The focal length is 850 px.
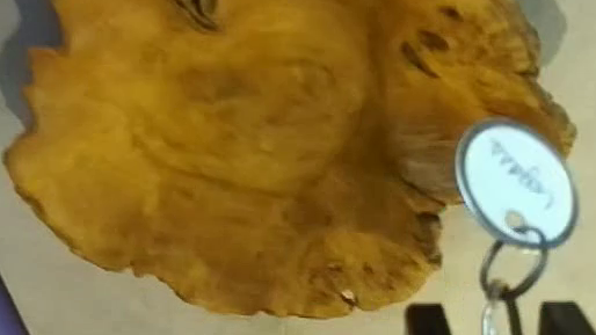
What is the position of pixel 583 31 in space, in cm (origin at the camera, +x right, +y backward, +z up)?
(12.8, -38.2, 6.0)

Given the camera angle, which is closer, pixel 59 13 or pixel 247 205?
pixel 59 13

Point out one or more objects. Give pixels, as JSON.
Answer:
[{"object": "white round tag", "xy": [516, 186]}]

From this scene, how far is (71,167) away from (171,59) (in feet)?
0.325

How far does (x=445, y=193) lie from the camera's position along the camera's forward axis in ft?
1.354

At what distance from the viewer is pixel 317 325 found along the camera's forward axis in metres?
0.634

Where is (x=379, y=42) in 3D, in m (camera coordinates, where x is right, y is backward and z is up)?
(0.036, -0.380, 0.054)

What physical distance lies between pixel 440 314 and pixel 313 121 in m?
0.292

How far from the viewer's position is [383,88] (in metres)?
0.409

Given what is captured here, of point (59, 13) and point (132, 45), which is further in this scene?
point (132, 45)

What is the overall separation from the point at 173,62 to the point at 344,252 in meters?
0.147

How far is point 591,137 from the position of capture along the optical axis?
431 millimetres

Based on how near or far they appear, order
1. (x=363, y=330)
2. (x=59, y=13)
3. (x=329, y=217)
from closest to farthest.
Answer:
(x=59, y=13) < (x=329, y=217) < (x=363, y=330)

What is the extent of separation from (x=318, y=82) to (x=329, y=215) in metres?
0.091

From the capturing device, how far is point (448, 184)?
1.372 feet

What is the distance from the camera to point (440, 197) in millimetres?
419

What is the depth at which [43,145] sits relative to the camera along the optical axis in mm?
449

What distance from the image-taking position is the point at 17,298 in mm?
683
